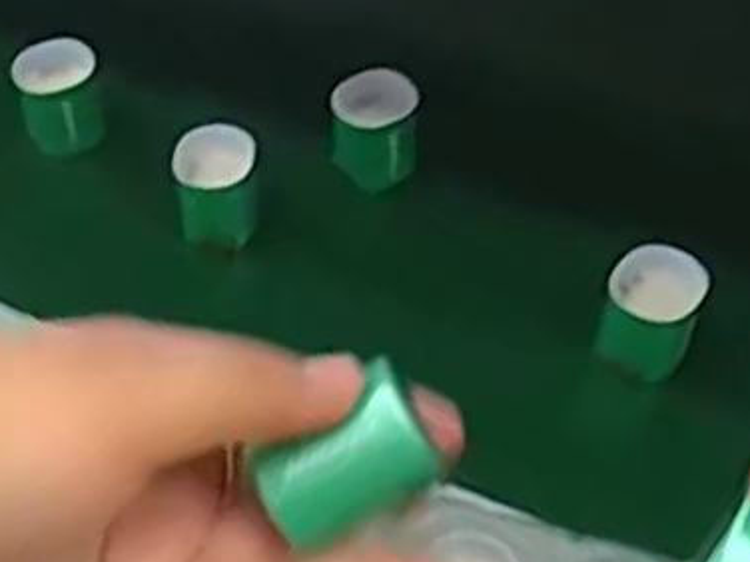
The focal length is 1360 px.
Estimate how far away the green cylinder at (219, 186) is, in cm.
49.6
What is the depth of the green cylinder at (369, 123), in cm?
50.9
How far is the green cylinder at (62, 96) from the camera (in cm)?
52.6
